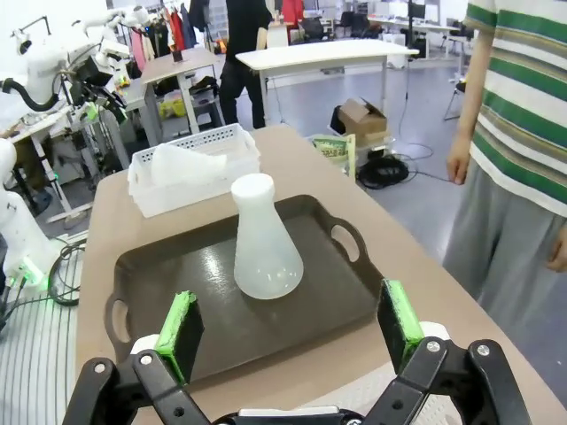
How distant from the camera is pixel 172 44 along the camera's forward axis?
117.14 inches

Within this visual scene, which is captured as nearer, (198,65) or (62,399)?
(62,399)

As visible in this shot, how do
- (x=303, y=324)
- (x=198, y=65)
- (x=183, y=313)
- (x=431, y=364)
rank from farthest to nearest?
(x=198, y=65)
(x=303, y=324)
(x=183, y=313)
(x=431, y=364)

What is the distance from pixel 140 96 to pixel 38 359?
2054mm

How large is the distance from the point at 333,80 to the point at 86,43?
14.663ft

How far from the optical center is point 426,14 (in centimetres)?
574.2

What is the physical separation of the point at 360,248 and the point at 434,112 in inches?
138.64

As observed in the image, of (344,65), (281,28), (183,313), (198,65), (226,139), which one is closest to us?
(183,313)

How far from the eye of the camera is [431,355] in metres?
0.084

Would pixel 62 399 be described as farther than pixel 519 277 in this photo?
No

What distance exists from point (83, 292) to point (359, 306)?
480 millimetres

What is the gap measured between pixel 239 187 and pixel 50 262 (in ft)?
2.407

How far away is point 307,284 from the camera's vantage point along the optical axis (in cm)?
47.3

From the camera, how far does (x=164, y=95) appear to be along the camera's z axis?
3.998 meters

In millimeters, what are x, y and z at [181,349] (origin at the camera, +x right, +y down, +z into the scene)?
(-38, 47, 106)

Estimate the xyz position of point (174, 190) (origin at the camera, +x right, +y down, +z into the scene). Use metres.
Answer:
(-0.228, -0.063, 0.633)

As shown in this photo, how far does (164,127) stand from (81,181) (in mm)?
1232

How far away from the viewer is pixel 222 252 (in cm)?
54.6

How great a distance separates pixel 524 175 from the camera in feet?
1.609

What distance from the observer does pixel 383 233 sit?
1.776 ft

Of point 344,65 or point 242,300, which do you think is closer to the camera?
point 242,300

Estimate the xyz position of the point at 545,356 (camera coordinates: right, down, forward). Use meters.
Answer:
(1.242, 0.645, 1.056)

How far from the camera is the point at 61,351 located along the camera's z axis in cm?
54.6
